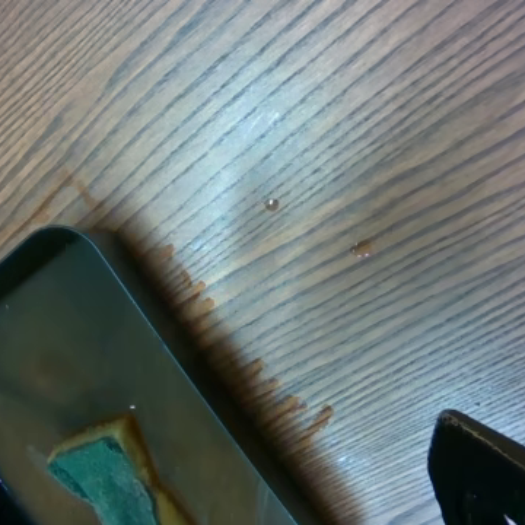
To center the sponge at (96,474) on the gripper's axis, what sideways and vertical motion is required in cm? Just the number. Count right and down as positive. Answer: -5.9, 14.7
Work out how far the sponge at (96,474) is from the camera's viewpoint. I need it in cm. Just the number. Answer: 26.4
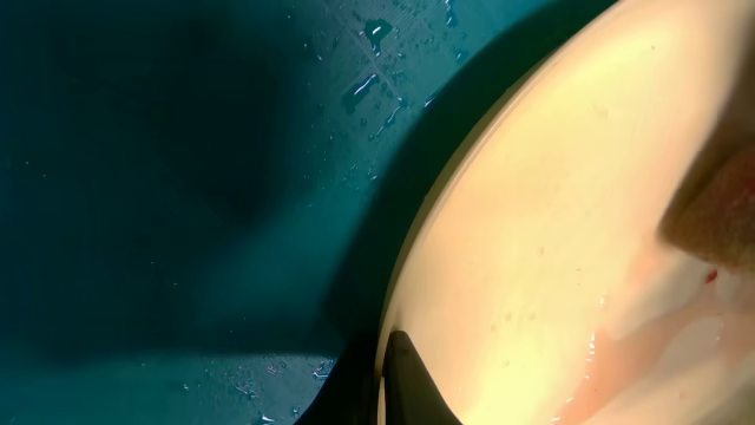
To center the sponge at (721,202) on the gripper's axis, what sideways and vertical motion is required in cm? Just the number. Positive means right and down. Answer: 10.1, -2.6
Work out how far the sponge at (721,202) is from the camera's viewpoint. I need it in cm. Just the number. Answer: 11.1
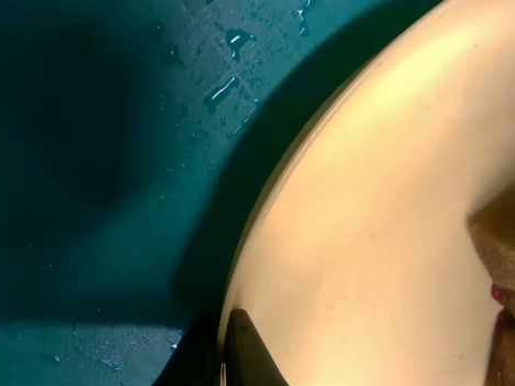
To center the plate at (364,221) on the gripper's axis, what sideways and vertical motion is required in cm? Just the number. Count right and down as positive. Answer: 4.1, -2.3
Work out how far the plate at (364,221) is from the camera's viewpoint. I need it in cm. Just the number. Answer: 10.0
